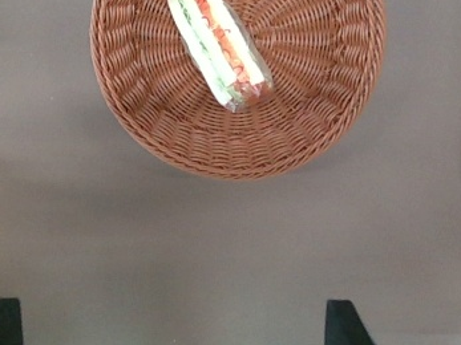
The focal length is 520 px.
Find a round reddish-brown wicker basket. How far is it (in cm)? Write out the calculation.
Location: (319, 96)
Endpoints: (92, 11), (382, 48)
Size in the image = sqrt((382 - 92)**2 + (48 - 11)**2) = 292 px
Real size ~ 28.8 cm
Distance = focal length * real size / size in the image = 520 * 28.8 / 292 = 51.3 cm
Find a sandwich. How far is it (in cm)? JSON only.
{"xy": [219, 43], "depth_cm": 46.9}
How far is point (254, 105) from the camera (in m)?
0.571
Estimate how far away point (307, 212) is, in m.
0.626
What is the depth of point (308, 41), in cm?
55.0
